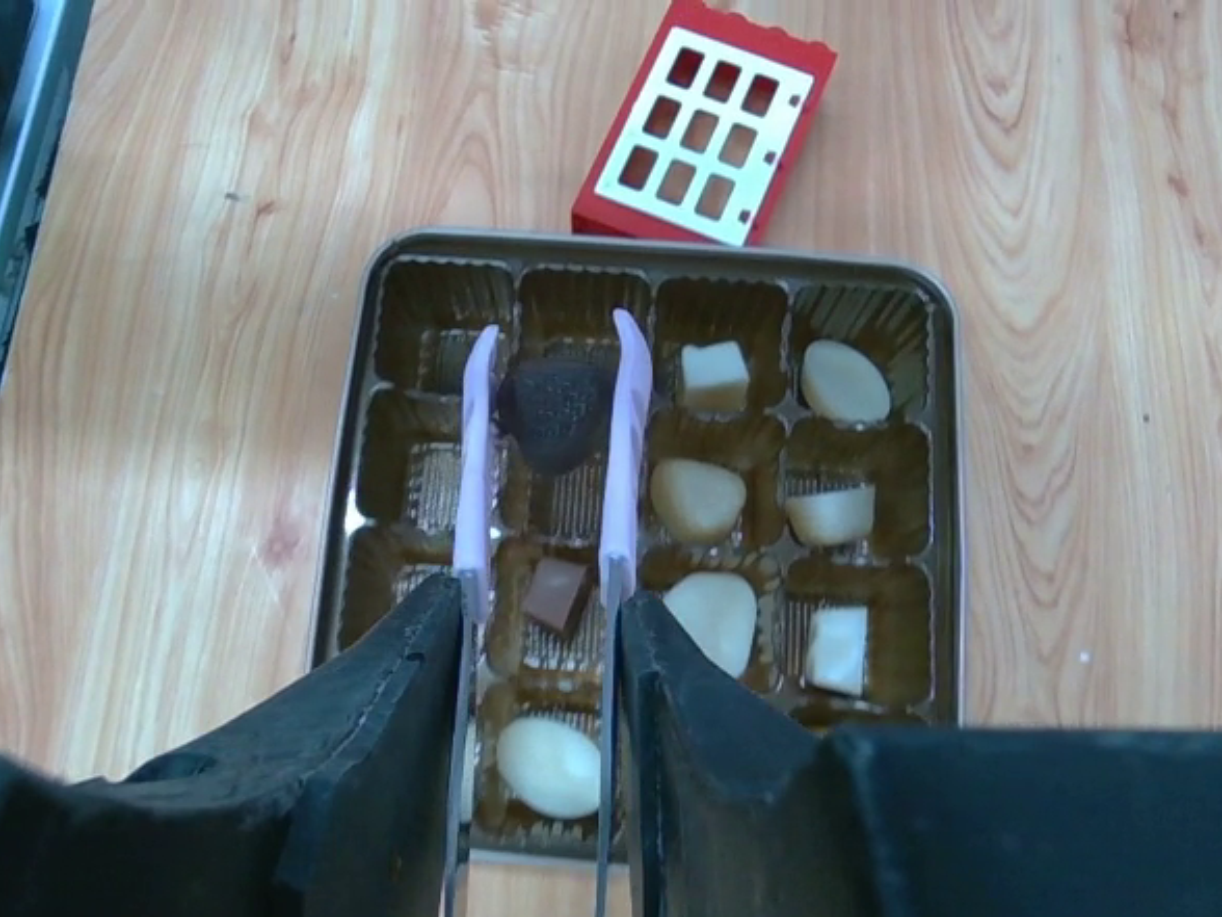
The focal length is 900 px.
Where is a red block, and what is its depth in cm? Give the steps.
Pixel: (699, 150)
Opposite edges: (622, 104), (786, 176)
Apparent size = √((786 - 622)² + (176 - 104)²) = 179 px
Physical size ≈ 6.3 cm
Depth = focal length · physical size / apparent size = 900 · 6.3 / 179 = 31.7 cm
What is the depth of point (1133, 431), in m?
0.32
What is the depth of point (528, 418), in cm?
22.0
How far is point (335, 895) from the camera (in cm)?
7.2
